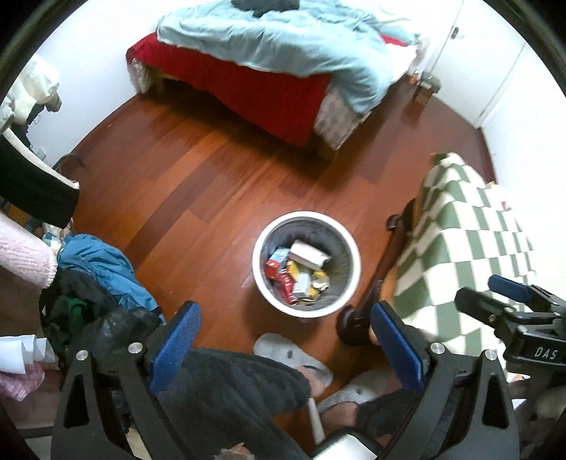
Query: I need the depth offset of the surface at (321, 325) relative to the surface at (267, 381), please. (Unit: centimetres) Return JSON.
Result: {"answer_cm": 37.4}
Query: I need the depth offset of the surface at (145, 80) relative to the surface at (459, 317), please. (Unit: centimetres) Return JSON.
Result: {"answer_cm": 68.6}
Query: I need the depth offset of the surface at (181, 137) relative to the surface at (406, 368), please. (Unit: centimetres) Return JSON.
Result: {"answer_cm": 88.4}
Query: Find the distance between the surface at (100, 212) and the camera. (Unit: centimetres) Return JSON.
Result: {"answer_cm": 75.5}
